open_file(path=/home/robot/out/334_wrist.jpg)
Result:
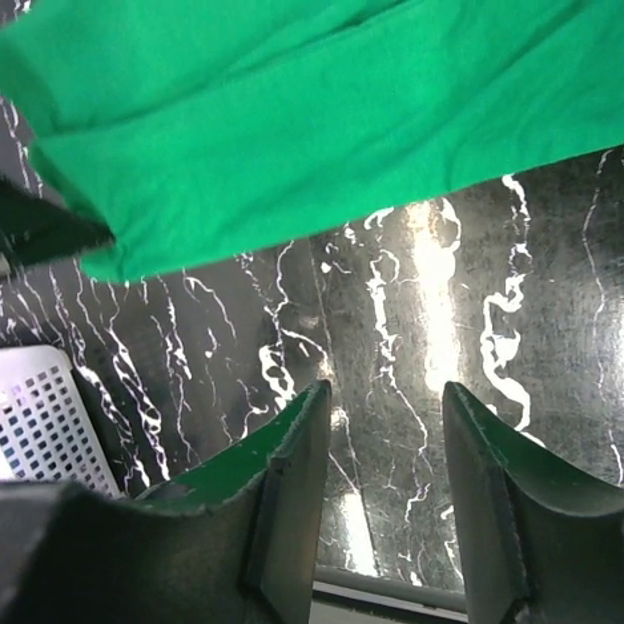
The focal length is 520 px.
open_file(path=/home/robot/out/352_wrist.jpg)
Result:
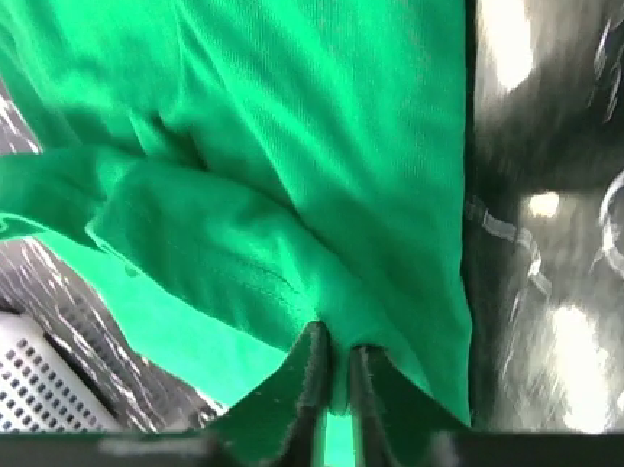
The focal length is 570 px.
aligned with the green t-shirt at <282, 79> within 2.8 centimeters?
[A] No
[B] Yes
A
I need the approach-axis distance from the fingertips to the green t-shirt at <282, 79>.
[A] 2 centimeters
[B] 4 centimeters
B
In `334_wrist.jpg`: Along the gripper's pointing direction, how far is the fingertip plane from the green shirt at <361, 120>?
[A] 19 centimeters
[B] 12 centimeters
A
